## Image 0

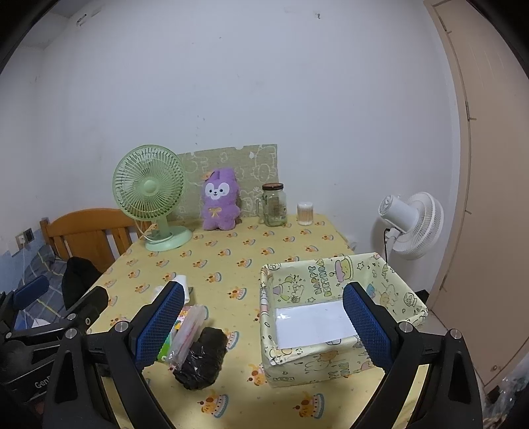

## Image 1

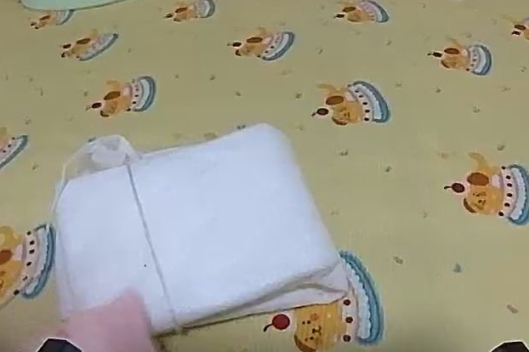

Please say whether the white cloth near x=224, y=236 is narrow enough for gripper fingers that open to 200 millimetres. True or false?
true

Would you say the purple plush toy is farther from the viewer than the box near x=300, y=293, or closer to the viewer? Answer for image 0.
farther

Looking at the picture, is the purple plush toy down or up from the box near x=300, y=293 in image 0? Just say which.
up

